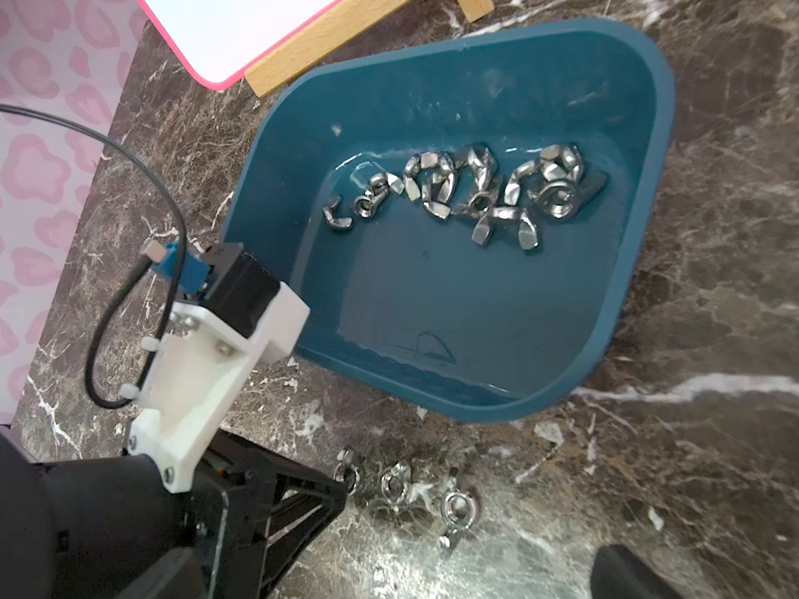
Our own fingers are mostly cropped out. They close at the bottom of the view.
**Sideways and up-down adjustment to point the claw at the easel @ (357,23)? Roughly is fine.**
Left: 2 cm, up: 15 cm.

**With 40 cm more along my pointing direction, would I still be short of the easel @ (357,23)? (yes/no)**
No.

